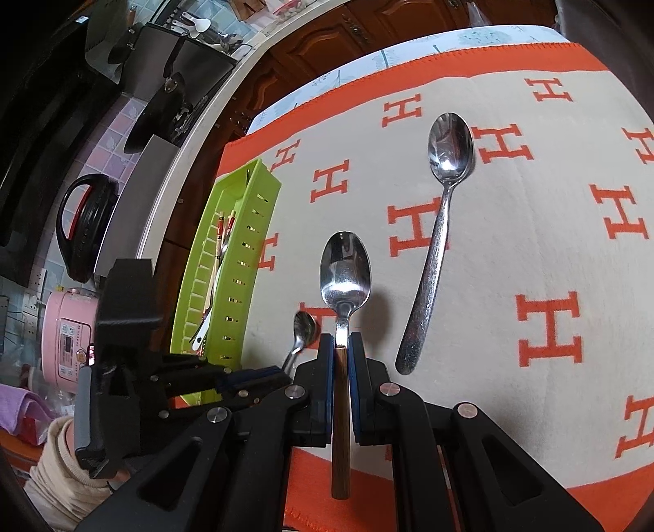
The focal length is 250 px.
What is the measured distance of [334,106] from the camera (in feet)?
0.97

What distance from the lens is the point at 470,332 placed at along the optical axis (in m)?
0.14

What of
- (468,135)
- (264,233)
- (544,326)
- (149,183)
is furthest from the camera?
(149,183)

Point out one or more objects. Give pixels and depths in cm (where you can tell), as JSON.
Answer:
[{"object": "tray", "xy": [241, 229], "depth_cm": 25.6}, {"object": "pink cooker", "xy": [68, 336]}, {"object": "cream sleeve", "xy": [61, 471]}, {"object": "beige cloth", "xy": [511, 254], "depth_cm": 13.7}, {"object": "large steel spoon", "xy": [437, 237], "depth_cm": 16.7}, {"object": "wood-handled spoon", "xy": [346, 270], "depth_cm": 13.0}]

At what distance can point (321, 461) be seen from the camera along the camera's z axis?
168mm

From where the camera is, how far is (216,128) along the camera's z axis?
518 millimetres

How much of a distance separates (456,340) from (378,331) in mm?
57

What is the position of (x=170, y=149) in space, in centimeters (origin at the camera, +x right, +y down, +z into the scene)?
(-41.5, -32.4, 45.4)

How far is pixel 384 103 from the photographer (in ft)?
0.79

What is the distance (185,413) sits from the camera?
0.11 metres

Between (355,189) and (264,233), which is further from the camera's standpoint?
(264,233)

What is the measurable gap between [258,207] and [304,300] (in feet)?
0.43

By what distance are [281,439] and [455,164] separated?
0.648ft

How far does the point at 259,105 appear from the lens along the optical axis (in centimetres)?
64.8

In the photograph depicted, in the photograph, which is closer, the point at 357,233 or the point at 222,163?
the point at 357,233

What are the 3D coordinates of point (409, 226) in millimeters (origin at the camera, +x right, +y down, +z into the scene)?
(55, -42, 186)

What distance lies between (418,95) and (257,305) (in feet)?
0.98

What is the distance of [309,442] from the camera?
6.4 cm
